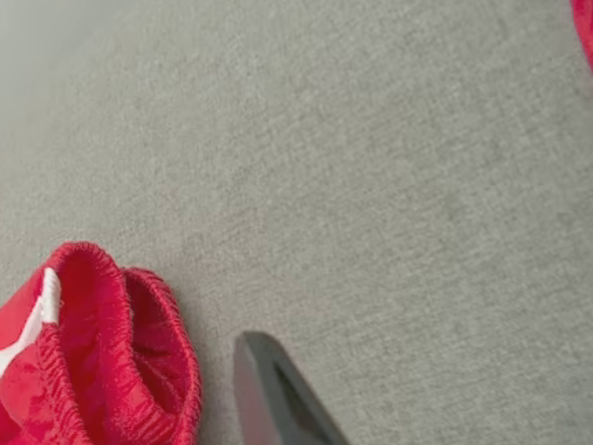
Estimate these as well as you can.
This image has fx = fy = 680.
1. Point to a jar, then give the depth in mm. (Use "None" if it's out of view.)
None
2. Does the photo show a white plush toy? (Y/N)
N.
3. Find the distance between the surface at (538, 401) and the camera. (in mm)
190 mm.
